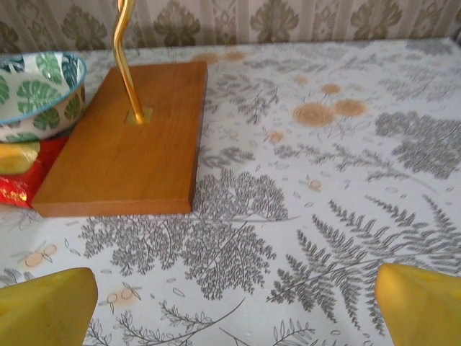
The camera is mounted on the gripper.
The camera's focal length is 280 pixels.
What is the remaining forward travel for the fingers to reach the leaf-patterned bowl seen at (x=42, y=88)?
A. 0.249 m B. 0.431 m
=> A
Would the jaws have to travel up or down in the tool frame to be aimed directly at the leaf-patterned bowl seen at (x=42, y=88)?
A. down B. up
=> B
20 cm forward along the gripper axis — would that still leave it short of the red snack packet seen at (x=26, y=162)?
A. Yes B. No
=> B
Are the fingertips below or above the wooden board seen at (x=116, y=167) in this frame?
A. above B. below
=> B
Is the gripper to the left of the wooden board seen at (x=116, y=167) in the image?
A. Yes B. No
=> B
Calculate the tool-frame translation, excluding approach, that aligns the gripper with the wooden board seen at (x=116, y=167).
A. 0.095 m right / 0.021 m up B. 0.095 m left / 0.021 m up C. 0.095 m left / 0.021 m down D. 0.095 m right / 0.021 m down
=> C
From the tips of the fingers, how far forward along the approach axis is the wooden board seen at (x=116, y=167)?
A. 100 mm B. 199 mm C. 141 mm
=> C
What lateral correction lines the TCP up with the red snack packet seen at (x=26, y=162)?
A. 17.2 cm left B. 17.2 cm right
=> A
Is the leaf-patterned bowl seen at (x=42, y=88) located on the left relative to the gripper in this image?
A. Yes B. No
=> A
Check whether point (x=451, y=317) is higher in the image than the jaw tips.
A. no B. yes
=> A
